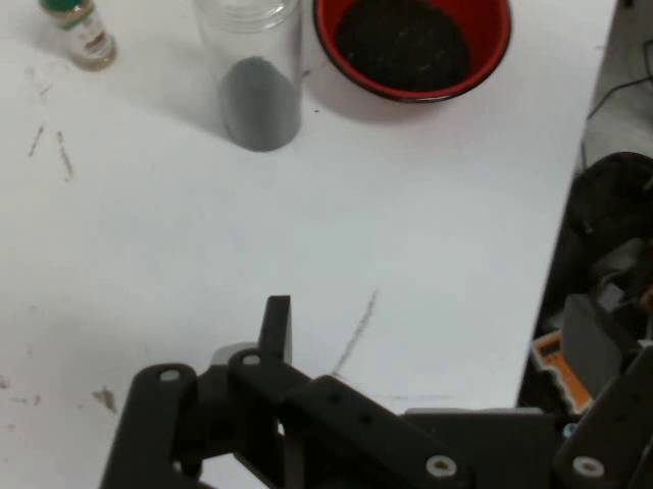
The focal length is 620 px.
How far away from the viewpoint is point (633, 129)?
3.728 ft

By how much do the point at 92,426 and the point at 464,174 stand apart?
339 millimetres

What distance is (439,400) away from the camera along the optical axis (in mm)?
454

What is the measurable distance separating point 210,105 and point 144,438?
0.43 metres

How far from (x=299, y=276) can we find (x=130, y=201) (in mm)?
146

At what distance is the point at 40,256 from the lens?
18.52 inches

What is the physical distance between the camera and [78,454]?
433 mm

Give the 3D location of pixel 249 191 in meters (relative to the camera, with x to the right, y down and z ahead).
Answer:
(-0.062, -0.042, 0.492)

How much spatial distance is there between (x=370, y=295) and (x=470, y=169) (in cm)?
13.5

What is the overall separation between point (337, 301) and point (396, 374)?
0.07 m

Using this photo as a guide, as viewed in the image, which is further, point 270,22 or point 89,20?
point 89,20

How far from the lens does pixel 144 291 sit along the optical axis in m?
0.47

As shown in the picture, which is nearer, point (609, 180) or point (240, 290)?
point (240, 290)

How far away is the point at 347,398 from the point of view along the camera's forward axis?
0.11 metres

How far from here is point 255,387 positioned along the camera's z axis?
0.13m

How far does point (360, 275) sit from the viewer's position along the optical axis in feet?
1.56

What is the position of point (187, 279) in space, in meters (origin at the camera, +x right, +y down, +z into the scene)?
(-0.106, 0.027, 0.470)

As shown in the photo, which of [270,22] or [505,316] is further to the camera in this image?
[505,316]

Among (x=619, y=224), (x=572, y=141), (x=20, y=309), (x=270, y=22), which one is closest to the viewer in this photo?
(x=270, y=22)

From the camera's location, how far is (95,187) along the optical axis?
48.7cm

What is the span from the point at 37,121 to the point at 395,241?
0.994 feet

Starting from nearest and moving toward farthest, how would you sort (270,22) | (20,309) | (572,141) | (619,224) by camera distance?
(270,22)
(20,309)
(572,141)
(619,224)

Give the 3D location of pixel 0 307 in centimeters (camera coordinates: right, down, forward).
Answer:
(-24.0, 4.7, 45.9)
